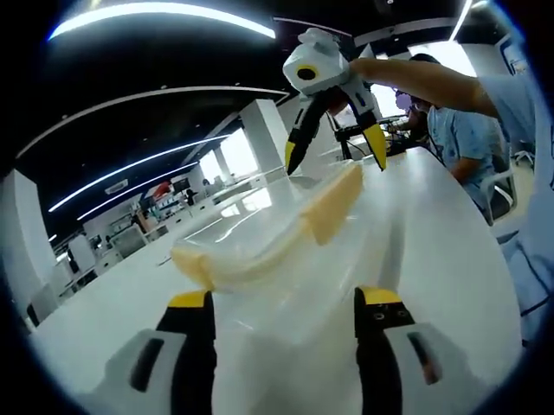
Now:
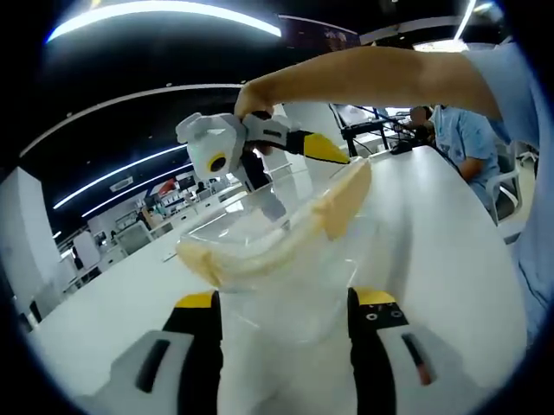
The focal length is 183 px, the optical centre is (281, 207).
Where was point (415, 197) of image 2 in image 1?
[407, 198]
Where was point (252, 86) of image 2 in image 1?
moved
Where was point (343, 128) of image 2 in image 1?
[336, 130]
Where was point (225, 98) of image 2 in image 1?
[220, 101]
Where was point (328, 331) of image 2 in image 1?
[321, 331]
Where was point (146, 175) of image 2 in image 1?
[141, 178]
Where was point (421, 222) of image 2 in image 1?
[413, 223]
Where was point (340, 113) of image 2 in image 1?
[334, 115]
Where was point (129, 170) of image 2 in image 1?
[124, 173]
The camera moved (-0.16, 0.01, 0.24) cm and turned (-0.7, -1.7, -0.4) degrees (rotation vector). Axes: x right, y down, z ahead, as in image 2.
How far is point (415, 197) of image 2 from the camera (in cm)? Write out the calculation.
Same point in image 1: (407, 198)
Lens distortion: too large to triangulate
Depth ≈ 20.7 cm
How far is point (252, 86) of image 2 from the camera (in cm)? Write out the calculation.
Same point in image 1: it moved, so can't triangulate
Depth ≈ 21.7 cm
